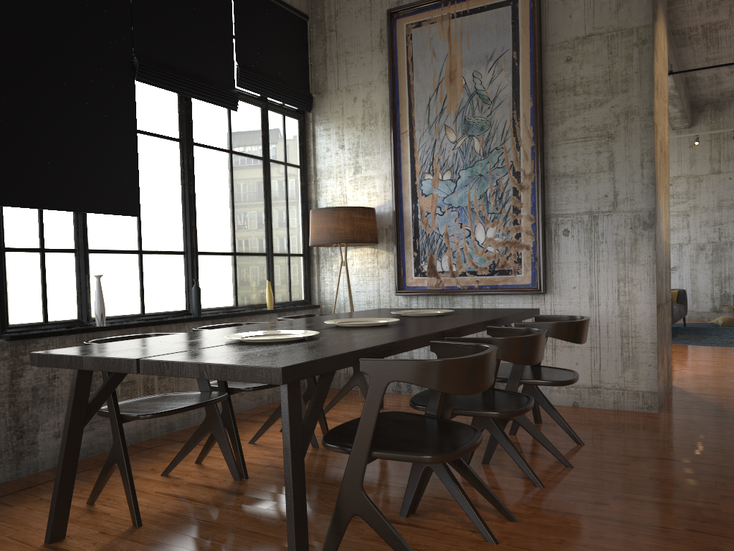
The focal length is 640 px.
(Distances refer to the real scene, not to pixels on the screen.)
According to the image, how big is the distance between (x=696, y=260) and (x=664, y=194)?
1026cm

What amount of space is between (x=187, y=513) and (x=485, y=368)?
2.02 m

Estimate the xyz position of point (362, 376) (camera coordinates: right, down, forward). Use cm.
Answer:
(-4, 75, 591)

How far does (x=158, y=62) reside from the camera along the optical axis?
555cm

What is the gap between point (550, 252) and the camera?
624 cm

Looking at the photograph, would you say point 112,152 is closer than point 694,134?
Yes

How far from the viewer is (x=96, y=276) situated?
16.3ft

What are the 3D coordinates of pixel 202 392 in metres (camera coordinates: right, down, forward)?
(-1.10, 0.64, 4.24)

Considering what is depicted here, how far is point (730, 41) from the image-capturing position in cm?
1125

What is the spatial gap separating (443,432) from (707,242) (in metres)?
14.8

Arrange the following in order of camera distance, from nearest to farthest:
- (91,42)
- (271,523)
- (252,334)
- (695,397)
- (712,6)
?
(271,523)
(252,334)
(91,42)
(695,397)
(712,6)

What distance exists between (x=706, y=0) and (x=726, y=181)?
22.6 feet

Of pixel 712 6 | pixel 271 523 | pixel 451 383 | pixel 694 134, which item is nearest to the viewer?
pixel 451 383

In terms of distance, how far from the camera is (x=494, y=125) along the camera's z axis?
641cm

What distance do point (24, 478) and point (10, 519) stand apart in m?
0.83

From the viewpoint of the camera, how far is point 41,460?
4.57m

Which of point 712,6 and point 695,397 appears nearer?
point 695,397

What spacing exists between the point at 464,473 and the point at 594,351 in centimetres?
312

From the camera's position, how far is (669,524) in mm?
3308

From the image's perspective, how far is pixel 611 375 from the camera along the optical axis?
601cm

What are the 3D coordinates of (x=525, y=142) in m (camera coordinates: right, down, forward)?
(1.56, -1.51, 6.26)

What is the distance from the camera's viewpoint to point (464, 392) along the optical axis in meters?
2.67

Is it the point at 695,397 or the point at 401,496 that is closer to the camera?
the point at 401,496
